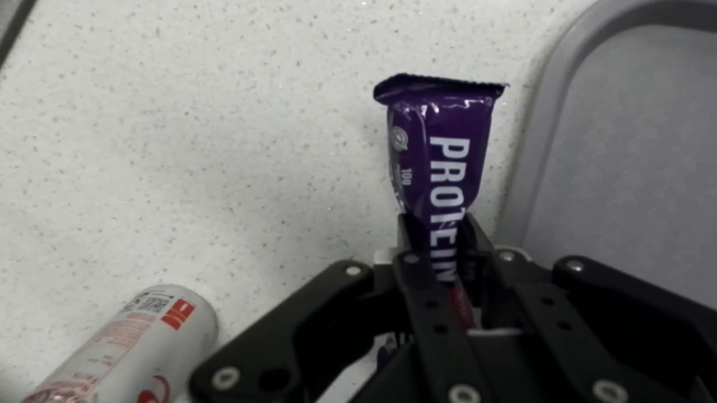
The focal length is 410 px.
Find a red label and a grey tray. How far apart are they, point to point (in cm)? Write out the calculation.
Red label: pixel (182, 308), depth: about 24.2 cm
Grey tray: pixel (611, 202), depth: about 22.8 cm
Offset across the image: about 25.3 cm
Depth offset = 24.2 - 22.8 = 1.4 cm
Straight-line distance = sqrt(offset across the image^2 + depth offset^2) = sqrt(25.3^2 + 1.4^2) = 25.3 cm
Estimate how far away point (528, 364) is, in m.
0.085
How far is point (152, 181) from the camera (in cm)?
24.3
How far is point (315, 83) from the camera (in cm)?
22.1
